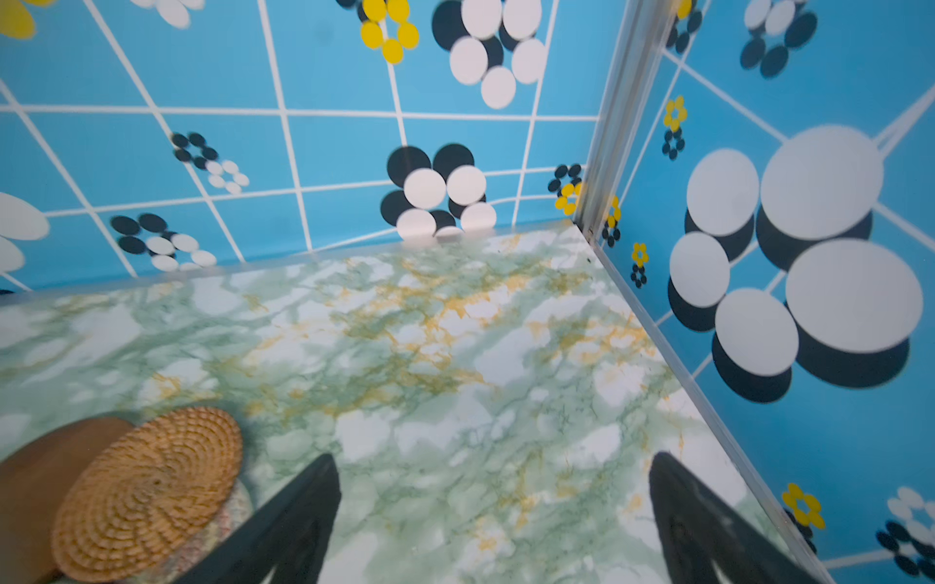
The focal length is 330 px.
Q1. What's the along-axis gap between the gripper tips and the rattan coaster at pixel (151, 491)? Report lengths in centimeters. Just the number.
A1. 8.6

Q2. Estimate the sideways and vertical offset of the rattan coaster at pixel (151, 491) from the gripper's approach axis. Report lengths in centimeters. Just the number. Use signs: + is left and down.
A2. (24.6, 14.4)

